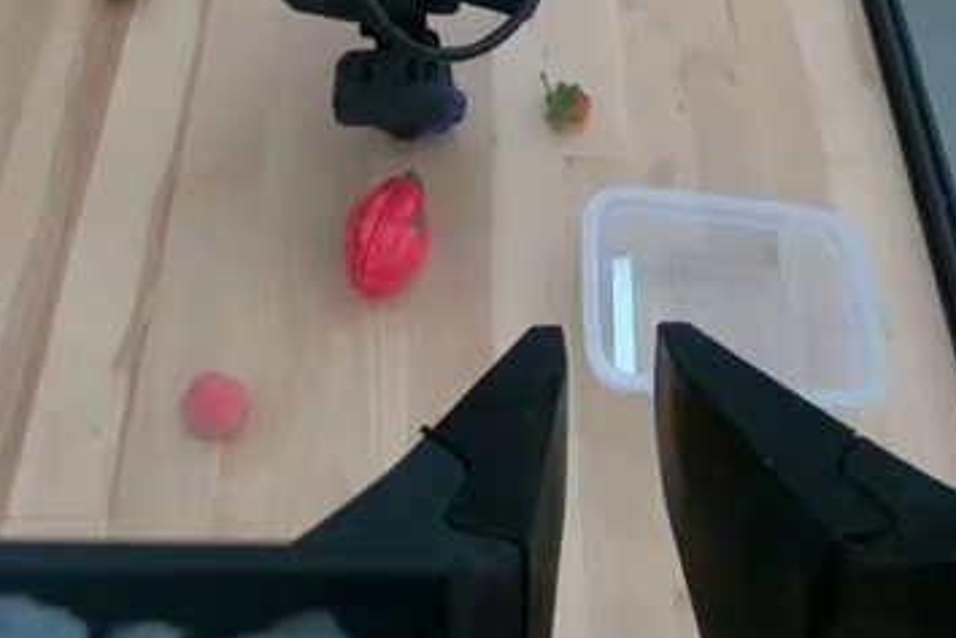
The container at (749, 268) lands on which side, left or right, if the image is flipped top-to-bottom?
[A] right
[B] left
-> [A] right
After the wrist spins the camera 180 degrees about its viewing axis, where does the container at (749, 268) appear, left or right?
[A] left
[B] right
-> [A] left
